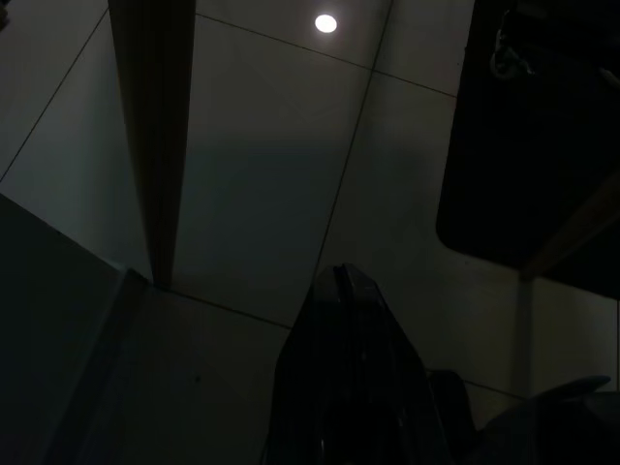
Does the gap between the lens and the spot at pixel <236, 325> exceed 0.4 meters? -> yes
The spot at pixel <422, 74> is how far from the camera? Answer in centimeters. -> Estimated at 85.0 centimeters.
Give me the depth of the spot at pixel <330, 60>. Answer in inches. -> That's 32.9 inches.
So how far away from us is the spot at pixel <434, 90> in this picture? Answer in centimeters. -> The depth is 84.3 centimeters.
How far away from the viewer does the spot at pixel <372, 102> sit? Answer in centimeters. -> The depth is 81.6 centimeters.
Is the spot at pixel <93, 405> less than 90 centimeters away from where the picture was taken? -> yes
